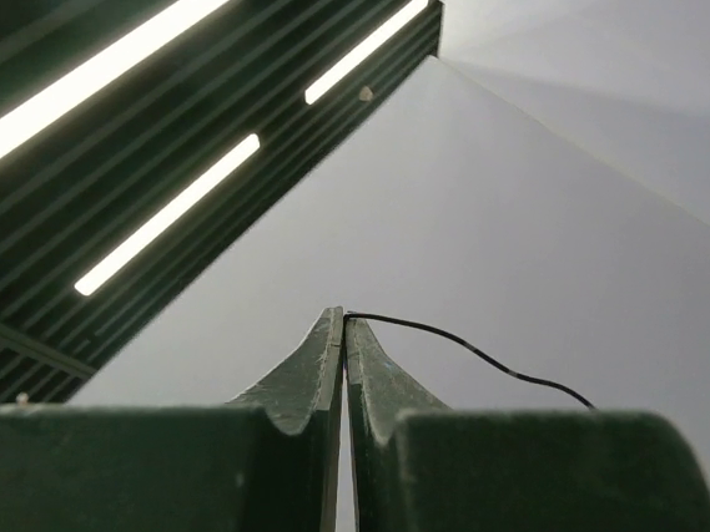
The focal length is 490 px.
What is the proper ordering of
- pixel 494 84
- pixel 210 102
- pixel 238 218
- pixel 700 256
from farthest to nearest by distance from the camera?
1. pixel 238 218
2. pixel 210 102
3. pixel 494 84
4. pixel 700 256

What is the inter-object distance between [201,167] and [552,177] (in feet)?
6.831

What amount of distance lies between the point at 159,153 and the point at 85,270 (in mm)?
680

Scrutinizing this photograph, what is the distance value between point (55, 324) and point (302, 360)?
2756 mm

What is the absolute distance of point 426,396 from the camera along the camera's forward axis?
0.274 ft

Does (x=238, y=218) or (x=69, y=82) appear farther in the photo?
(x=238, y=218)

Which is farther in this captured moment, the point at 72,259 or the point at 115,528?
the point at 72,259

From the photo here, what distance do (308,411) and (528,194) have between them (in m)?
0.841

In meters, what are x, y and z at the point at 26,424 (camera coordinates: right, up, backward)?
(-0.022, -0.011, -0.033)

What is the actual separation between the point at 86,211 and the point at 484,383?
1964 millimetres

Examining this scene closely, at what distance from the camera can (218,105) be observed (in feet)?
7.707

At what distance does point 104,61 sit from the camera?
168.9cm

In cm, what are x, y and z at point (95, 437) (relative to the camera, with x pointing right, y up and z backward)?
(-1.7, -1.1, -3.2)

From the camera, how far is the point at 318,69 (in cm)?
287.0

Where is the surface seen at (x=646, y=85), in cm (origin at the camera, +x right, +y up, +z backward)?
(41.2, 25.5, -68.6)

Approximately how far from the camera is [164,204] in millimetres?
2504

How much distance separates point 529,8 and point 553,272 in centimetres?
40.0

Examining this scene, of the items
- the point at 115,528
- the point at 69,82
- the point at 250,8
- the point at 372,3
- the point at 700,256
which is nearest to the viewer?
the point at 115,528

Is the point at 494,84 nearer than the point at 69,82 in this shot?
Yes

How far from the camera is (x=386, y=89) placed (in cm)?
370.2

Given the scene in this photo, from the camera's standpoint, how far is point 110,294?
8.671 ft

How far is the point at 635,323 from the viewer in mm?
746

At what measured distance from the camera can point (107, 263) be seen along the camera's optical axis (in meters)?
2.412
